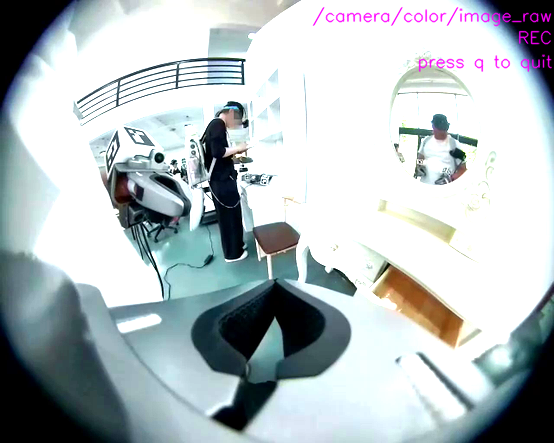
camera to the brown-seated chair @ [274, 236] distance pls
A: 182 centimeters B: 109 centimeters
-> B: 109 centimeters
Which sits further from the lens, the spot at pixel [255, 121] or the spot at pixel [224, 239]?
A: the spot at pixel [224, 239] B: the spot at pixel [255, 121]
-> B: the spot at pixel [255, 121]
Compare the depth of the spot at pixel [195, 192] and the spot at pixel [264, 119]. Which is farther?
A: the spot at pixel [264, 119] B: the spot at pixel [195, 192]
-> A: the spot at pixel [264, 119]
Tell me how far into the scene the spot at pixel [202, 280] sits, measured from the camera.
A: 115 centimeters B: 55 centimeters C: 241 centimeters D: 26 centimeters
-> A: 115 centimeters
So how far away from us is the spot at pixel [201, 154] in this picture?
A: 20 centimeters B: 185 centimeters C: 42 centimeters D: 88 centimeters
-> D: 88 centimeters
